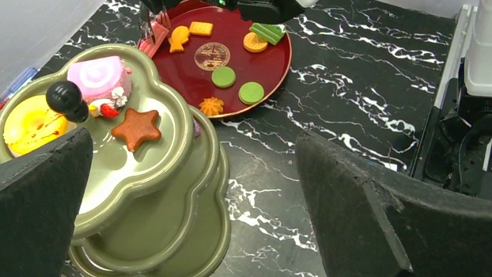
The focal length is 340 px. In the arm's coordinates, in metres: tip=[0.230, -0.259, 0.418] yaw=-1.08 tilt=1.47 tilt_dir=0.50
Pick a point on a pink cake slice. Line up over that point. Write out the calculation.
Pink cake slice: at (100, 74)
Where the gripper would land: (225, 262)
Offset right in the image ~ -0.108 m
Offset up in the image ~ 0.134 m
Image right, in the arm's axes = (cos(yaw), sin(yaw)) = (cos(-1.08), sin(-1.08)) = (0.471, -0.882)
Image up, in the arm's axes = (-sin(yaw), cos(yaw)) = (0.882, 0.471)
Move = offset right * image right + offset up * image up = -0.108 * (0.471, -0.882) + 0.134 * (0.882, 0.471) = (0.067, 0.158) m
Goal = tip + move = (0.230, -0.259) + (0.067, 0.158) = (0.297, -0.101) m
Distance to move = sqrt(0.067**2 + 0.158**2) = 0.172 m
Lined up to begin with (within 0.02 m)? 0.172 >= 0.02, so no
